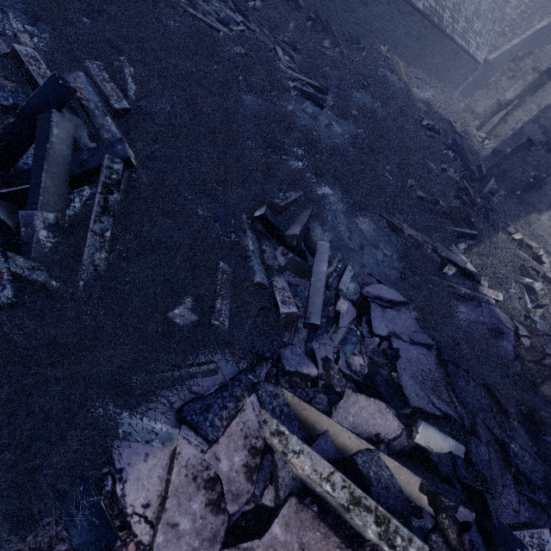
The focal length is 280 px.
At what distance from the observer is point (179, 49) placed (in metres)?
5.22

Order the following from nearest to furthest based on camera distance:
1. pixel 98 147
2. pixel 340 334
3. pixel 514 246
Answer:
pixel 98 147
pixel 340 334
pixel 514 246

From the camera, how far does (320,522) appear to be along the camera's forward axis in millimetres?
2125

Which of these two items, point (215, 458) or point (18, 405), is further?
point (215, 458)

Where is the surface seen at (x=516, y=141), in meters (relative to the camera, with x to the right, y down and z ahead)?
(11.67, -6.49, 13.36)

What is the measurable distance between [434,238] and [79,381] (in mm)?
6457

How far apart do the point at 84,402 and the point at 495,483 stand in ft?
13.5

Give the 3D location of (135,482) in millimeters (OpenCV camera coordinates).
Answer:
(-983, 1455, 1936)

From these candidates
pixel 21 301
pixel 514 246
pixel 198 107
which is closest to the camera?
pixel 21 301

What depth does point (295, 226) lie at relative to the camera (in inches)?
146

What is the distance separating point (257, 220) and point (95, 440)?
2733 mm

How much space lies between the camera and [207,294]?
2.53m

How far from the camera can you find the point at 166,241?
282 centimetres

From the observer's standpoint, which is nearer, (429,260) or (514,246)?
(429,260)

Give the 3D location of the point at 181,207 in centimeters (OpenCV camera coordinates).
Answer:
(-112, -81, 326)

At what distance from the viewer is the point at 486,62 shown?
23.6 meters

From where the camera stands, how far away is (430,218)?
6.31m

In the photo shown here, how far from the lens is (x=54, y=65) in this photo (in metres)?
3.33

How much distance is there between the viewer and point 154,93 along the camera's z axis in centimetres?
405

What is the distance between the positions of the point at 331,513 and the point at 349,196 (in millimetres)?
4789

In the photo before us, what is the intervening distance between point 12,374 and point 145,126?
135 inches

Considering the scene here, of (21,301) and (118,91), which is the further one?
(118,91)

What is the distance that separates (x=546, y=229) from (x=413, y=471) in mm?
13928
